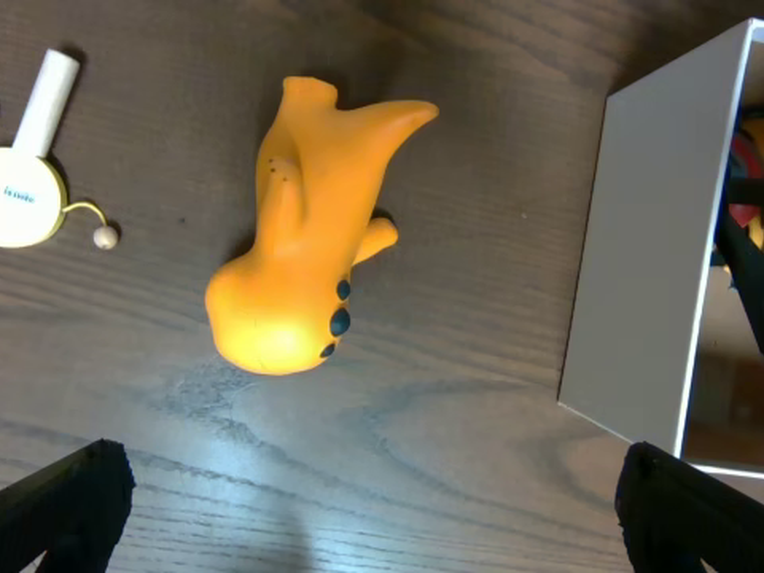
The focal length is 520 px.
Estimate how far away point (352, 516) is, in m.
0.300
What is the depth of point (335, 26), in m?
0.286
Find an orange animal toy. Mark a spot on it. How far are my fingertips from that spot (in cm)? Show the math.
Where the fingertips would meet: pixel (361, 470), depth ≈ 9.5 cm
Orange animal toy: pixel (279, 288), depth ≈ 22.6 cm
Forward = object depth - fingertip depth = 22.6 - 9.5 = 13.1 cm
Right of the fingertips ≈ -3.7 cm
Down from the fingertips ≈ -3.3 cm
Distance = √(forward² + right² + down²) = √(13.1² + (-3.7)² + (-3.3)²) = 14.0 cm
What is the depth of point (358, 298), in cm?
29.5
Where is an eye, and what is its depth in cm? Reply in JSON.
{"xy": [339, 320], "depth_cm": 23.5}
